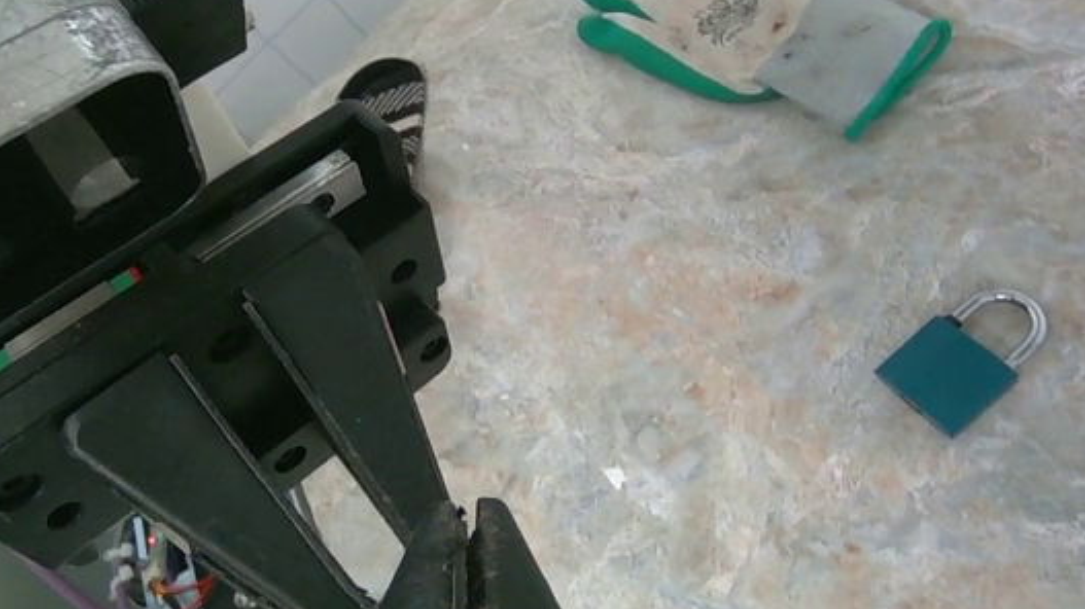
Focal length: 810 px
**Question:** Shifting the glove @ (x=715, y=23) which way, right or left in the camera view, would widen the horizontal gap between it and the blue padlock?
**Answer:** left

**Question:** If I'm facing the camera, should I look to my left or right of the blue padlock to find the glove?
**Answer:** right

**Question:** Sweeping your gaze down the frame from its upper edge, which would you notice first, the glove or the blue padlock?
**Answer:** the glove

